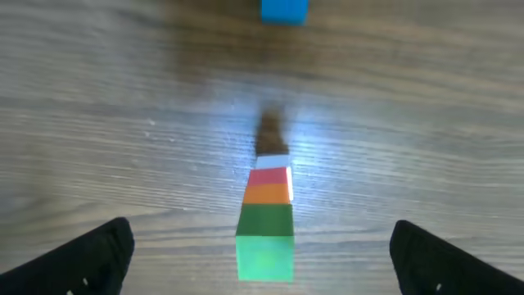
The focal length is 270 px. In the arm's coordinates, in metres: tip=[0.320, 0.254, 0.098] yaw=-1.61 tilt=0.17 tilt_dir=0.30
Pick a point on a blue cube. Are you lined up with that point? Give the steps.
Blue cube: pixel (286, 16)
Spot straight below the gripper: (271, 140)
Gap right in the image ≈ 0.008 m
Gap up in the image ≈ 0.085 m
Image right, in the arm's axes = (cos(yaw), sin(yaw)) = (cos(-1.61), sin(-1.61)) = (-0.039, -0.999)
Image up, in the arm's axes = (-sin(yaw), cos(yaw)) = (0.999, -0.039)
Move = gap right × image right + gap up × image up = 0.008 × (-0.039, -0.999) + 0.085 × (0.999, -0.039) = (0.085, -0.011) m
New position = tip + move = (0.320, 0.254) + (0.085, -0.011) = (0.405, 0.243) m
Distance to move = √(0.085² + (-0.011)²) = 0.086 m
Lined up (within 0.02 m)? 0.086 ≥ 0.02, so no
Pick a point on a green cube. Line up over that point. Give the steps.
Green cube: pixel (264, 252)
Spot straight below the gripper: (271, 140)
Gap right in the image ≈ 0.001 m
Gap up in the image ≈ -0.024 m
Image right, in the arm's axes = (cos(yaw), sin(yaw)) = (cos(-1.61), sin(-1.61)) = (-0.039, -0.999)
Image up, in the arm's axes = (-sin(yaw), cos(yaw)) = (0.999, -0.039)
Move = gap right × image right + gap up × image up = 0.001 × (-0.039, -0.999) + (-0.024) × (0.999, -0.039) = (-0.024, 0.000) m
New position = tip + move = (0.320, 0.254) + (-0.024, 0.000) = (0.296, 0.254) m
Distance to move = √((-0.024)² + 0.000²) = 0.024 m
Lined up to begin with (within 0.02 m)? 0.024 ≥ 0.02, so no
